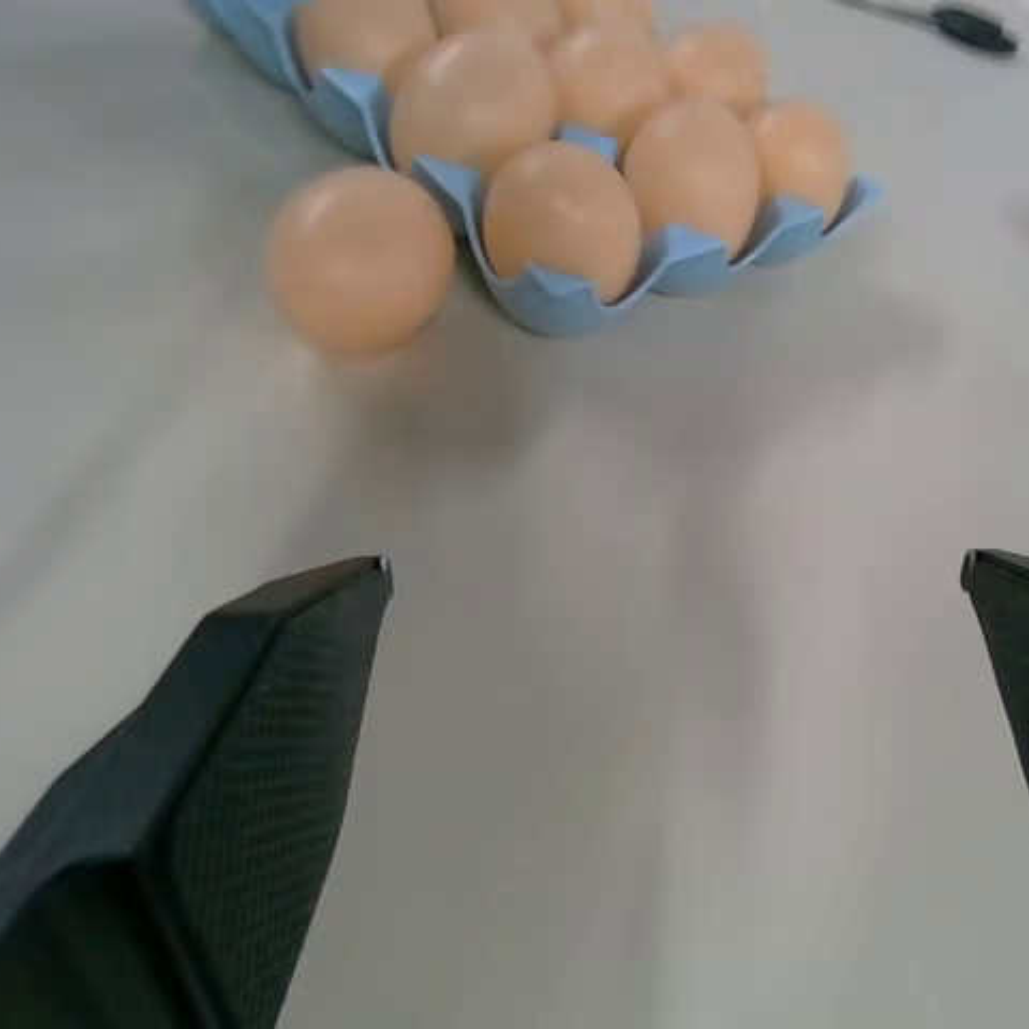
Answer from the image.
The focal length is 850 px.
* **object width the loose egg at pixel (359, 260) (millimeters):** 43
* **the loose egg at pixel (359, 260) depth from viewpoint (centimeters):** 18.9
